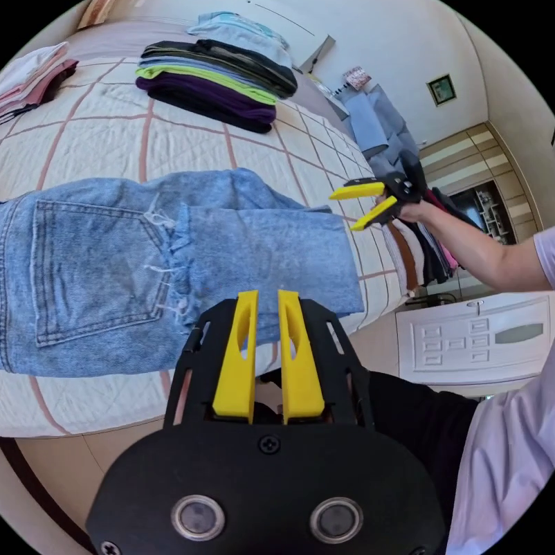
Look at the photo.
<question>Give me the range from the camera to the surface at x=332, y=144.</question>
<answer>76.0 centimetres.</answer>
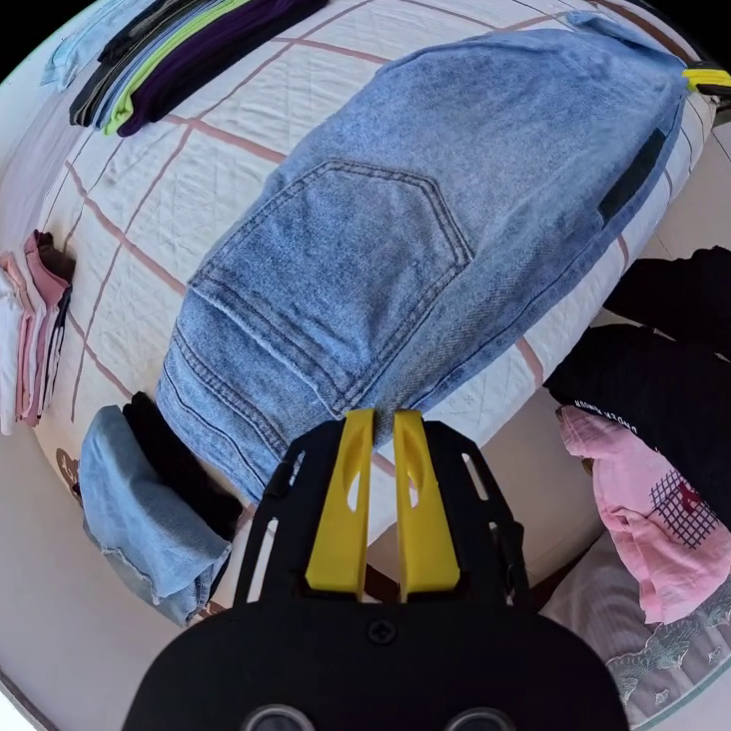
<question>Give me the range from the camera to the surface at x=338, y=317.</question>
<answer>21.7 centimetres.</answer>
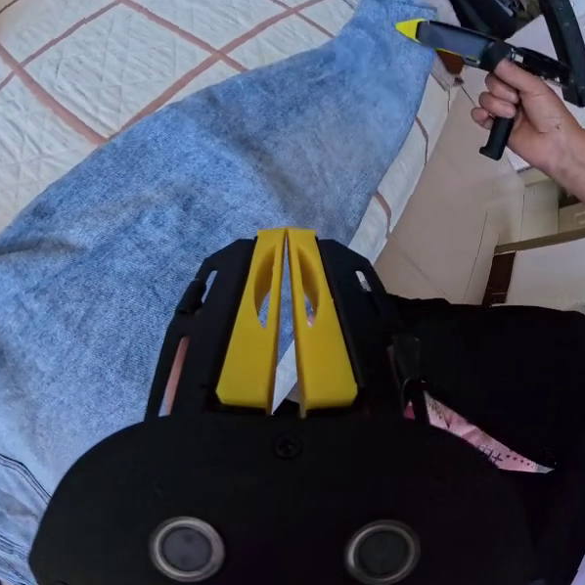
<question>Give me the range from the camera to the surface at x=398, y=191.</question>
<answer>36.7 centimetres.</answer>
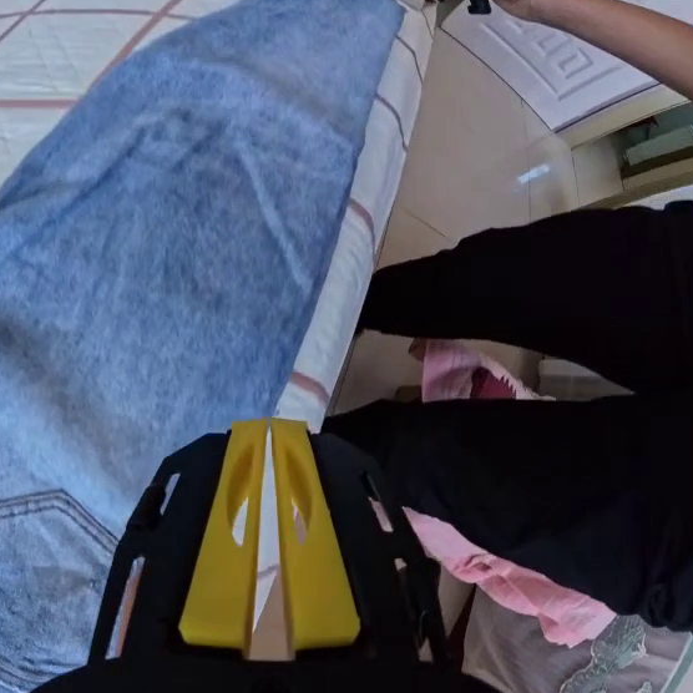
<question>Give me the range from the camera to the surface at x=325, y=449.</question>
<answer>10.6 centimetres.</answer>
